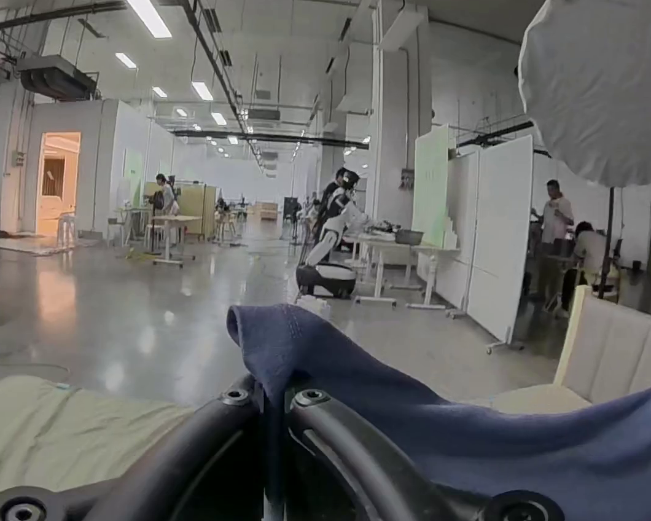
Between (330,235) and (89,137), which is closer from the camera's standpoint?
(330,235)

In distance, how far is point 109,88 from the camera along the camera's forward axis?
19.383 ft

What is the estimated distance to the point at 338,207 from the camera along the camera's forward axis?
4.12 meters

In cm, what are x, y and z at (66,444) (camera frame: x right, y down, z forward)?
(-58.7, 46.4, 60.3)

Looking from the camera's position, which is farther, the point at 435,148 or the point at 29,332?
the point at 435,148

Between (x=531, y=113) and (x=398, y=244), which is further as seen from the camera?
(x=398, y=244)

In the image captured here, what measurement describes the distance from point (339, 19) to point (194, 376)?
22.941 ft

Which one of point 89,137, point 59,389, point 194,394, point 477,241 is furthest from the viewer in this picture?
point 89,137

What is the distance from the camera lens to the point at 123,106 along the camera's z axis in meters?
5.74

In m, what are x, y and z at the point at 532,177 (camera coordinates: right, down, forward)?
(1.686, -0.613, 2.482)

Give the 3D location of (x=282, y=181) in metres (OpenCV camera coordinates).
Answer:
(-0.931, -1.747, 7.564)

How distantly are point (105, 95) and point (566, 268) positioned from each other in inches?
344.41

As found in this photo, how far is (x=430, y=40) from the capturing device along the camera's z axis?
18.956 ft

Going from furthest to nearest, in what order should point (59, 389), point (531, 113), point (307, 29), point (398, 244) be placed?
point (307, 29) → point (398, 244) → point (531, 113) → point (59, 389)

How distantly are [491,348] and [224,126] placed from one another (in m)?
7.03

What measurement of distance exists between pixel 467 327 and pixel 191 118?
698.0cm

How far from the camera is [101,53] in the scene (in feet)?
18.09

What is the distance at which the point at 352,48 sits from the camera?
6.41 meters

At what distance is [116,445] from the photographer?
671 mm

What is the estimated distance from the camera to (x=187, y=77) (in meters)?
6.54

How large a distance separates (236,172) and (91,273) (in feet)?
13.53

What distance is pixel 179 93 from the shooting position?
672.9cm

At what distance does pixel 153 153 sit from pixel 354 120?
15.190 feet
